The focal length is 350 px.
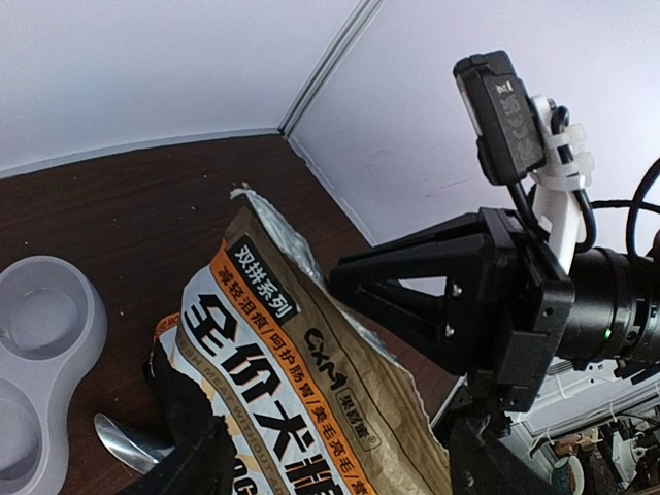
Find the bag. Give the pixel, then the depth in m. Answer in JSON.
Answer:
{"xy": [309, 371], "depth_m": 0.197}

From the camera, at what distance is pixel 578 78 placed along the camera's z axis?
1.499ft

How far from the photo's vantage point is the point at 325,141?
816mm

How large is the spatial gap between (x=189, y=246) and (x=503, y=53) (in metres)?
0.497

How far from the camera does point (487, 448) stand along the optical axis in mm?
71

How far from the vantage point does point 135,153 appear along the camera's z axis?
53.9cm

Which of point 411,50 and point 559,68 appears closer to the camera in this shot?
point 559,68

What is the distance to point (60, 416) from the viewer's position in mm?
258

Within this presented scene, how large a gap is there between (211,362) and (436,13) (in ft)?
2.347

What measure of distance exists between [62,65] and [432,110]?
0.660 meters

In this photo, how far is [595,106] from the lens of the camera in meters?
0.456

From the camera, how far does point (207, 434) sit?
79 millimetres

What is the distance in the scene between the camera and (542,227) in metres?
0.134

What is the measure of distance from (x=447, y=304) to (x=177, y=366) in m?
0.212

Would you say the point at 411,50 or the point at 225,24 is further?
the point at 411,50

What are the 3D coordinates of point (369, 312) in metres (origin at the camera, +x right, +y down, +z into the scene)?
(0.016, 0.028, 0.173)

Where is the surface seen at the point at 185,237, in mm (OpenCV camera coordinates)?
(-241, -31, 508)
